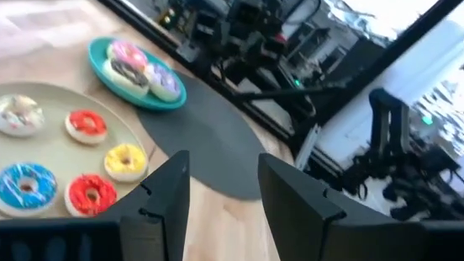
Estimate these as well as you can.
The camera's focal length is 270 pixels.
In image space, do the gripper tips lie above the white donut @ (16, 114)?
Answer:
no
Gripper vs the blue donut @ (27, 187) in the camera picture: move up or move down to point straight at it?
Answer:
down
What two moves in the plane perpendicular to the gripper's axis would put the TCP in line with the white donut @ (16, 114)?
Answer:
left by 0.19 m, then down by 0.03 m
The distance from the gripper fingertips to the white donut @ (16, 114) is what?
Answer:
0.24 m
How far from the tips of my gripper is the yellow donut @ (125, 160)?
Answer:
0.20 m
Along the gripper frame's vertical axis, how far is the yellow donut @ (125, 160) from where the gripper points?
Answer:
down by 0.08 m
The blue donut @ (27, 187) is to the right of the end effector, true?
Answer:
no
